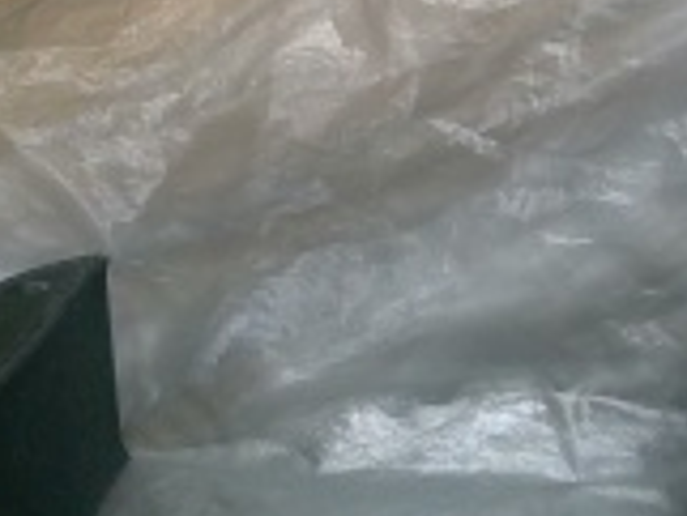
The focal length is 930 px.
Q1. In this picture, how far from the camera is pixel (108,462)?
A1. 8.9 cm

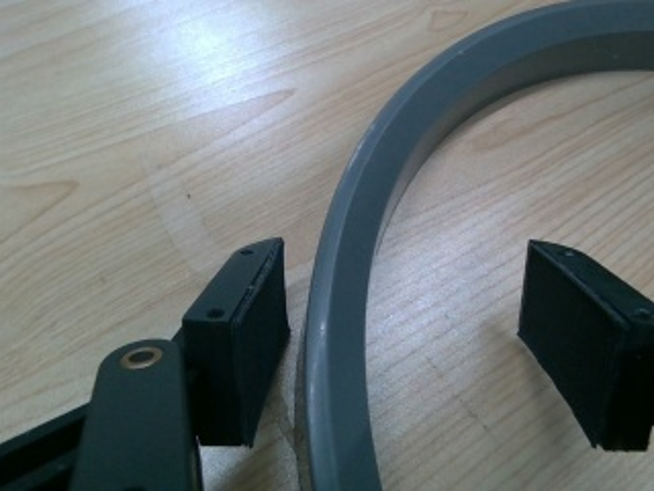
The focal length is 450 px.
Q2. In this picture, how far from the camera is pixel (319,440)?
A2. 7.4 cm

